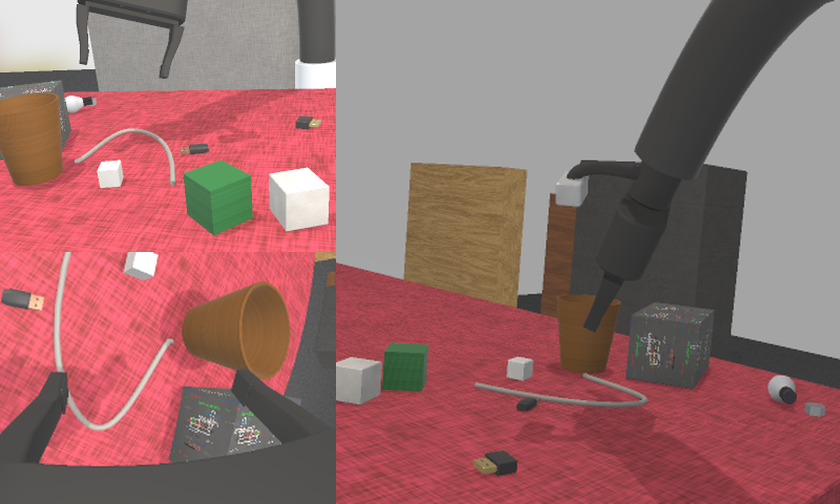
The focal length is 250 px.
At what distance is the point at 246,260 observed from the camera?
0.323 metres

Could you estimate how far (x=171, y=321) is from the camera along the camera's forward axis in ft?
0.858

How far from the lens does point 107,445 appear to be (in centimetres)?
24.3

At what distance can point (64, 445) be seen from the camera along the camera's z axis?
0.716 ft

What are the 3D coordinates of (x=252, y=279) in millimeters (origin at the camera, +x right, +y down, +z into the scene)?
(128, -133, 333)

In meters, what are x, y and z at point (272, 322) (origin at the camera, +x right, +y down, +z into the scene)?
(0.111, -0.052, 0.247)

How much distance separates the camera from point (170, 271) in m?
0.252

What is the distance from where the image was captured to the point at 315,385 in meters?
2.390

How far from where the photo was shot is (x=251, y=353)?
0.861 ft

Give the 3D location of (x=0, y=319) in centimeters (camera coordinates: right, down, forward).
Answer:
(-13.5, -4.5, 16.8)

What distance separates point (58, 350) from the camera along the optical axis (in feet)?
0.641

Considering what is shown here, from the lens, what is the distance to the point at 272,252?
361mm
